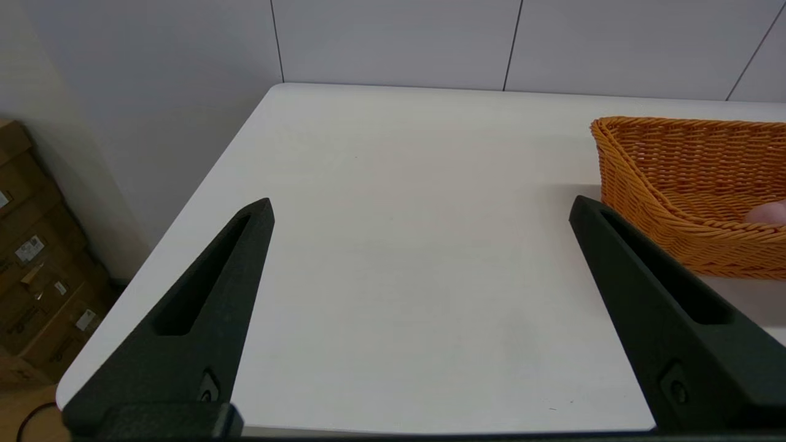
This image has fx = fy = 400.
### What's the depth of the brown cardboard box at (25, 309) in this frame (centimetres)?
87.0 centimeters

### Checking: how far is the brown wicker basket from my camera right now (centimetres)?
47.7 centimeters

